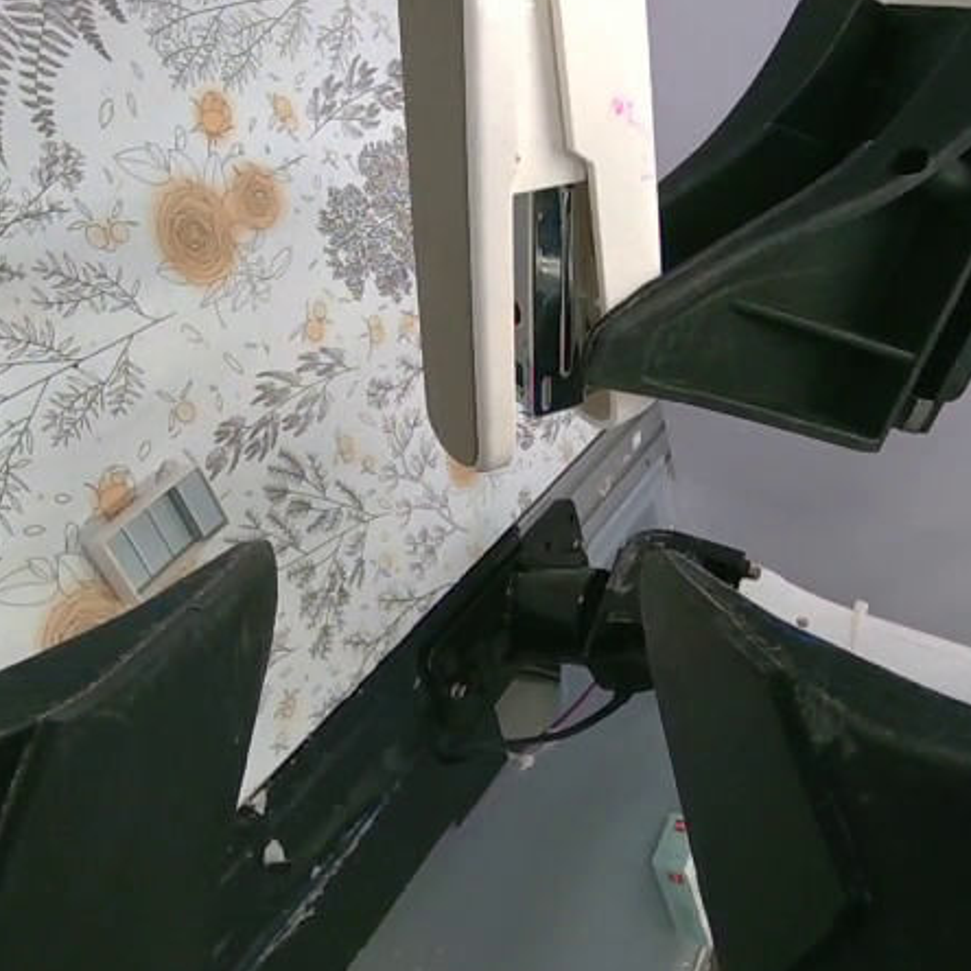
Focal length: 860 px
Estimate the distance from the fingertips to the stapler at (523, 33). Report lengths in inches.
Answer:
3.6
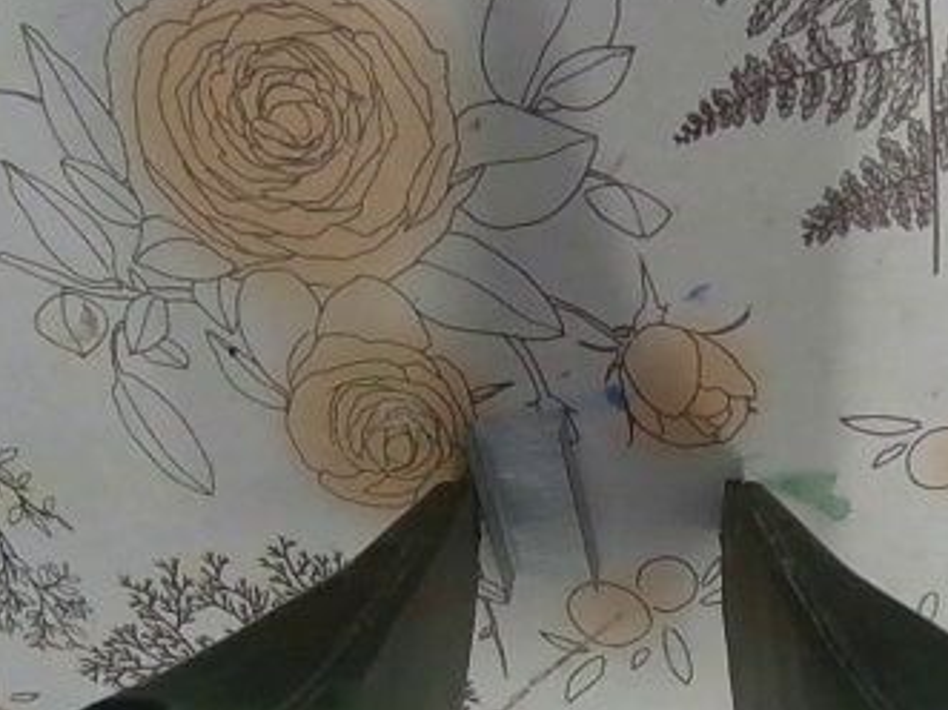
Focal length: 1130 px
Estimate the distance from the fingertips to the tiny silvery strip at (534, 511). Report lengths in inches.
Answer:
0.4
